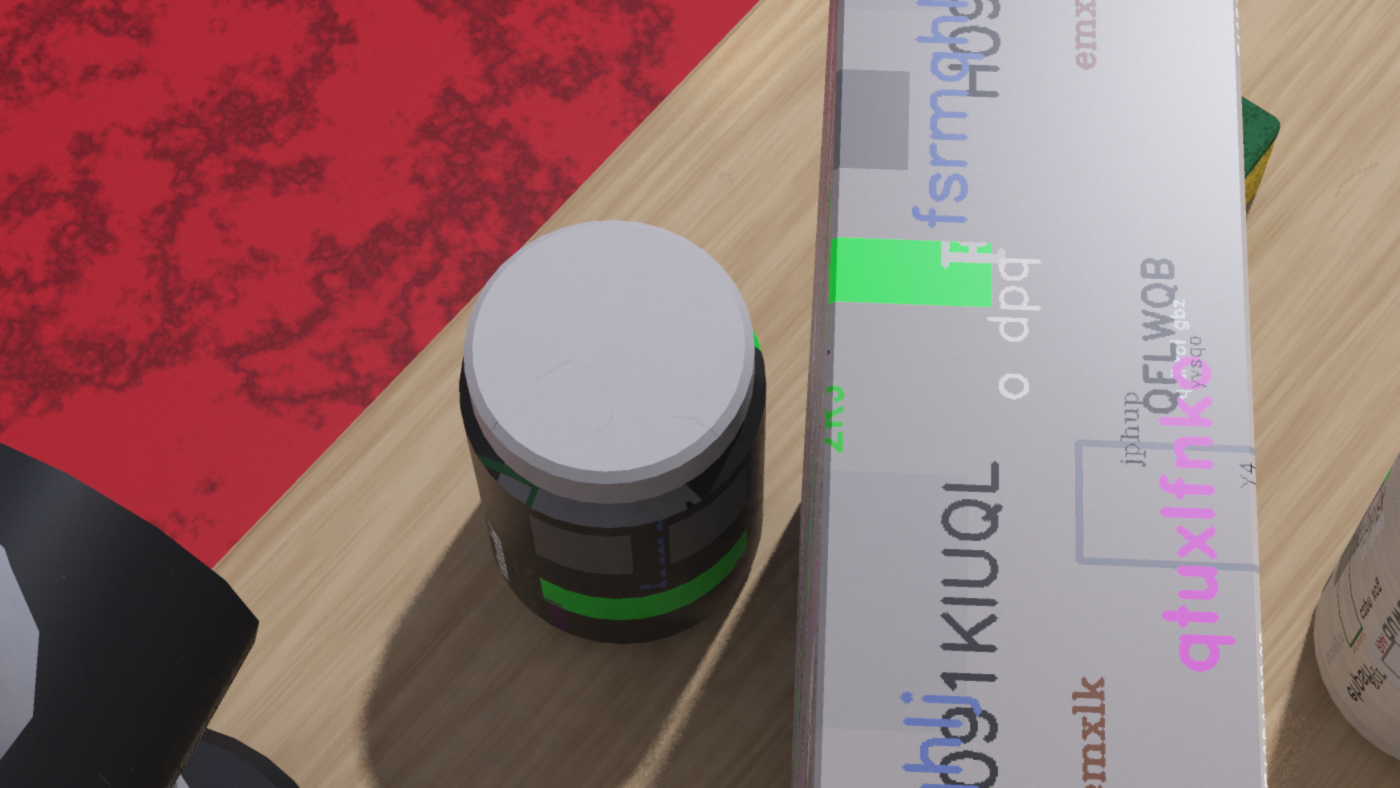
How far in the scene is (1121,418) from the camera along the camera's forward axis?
336mm

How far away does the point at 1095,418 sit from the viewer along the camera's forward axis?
13.22 inches

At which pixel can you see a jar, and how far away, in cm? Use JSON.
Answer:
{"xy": [616, 429], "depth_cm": 57.0}

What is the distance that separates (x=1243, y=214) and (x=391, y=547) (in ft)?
1.17

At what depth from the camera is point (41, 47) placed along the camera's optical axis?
1.43 meters

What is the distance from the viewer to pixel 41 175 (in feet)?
4.59

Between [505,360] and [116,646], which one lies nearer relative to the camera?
[116,646]

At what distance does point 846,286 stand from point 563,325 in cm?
24.1

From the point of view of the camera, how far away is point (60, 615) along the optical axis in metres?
0.44

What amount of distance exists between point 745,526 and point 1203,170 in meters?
0.29

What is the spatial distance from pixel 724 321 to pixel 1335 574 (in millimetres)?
161

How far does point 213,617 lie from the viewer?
46.0 centimetres

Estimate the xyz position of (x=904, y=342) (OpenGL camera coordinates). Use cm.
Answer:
(2.5, 0.6, -34.0)

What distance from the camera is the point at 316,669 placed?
657 mm

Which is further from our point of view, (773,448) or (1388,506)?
(773,448)

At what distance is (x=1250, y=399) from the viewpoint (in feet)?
1.11

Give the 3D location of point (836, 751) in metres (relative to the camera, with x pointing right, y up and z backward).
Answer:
(0.016, -0.041, -0.319)

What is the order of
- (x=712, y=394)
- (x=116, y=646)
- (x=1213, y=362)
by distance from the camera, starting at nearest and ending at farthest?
(x=1213, y=362) → (x=116, y=646) → (x=712, y=394)
